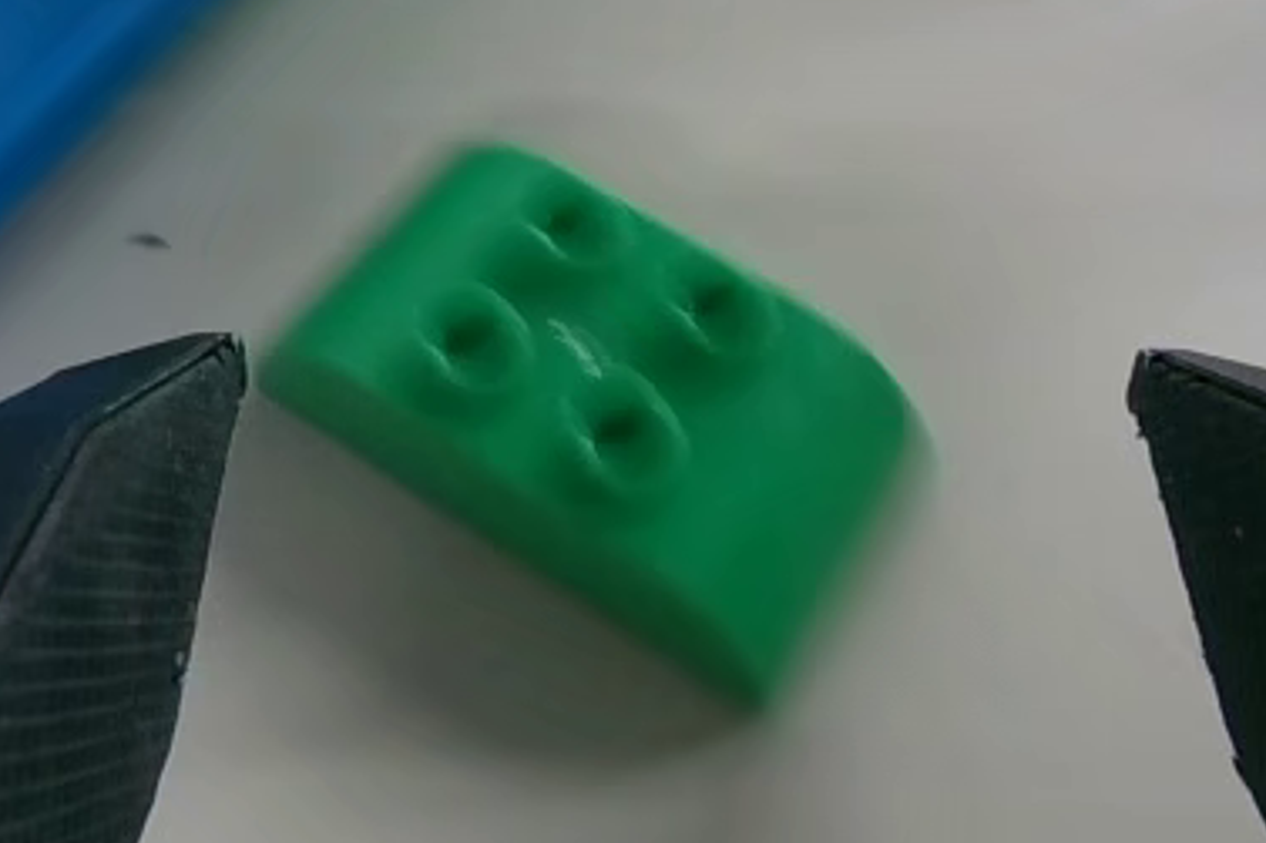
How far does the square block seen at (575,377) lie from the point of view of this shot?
12.8 cm.
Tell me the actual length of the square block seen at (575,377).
5.8 cm.
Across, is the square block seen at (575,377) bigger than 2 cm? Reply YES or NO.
YES.
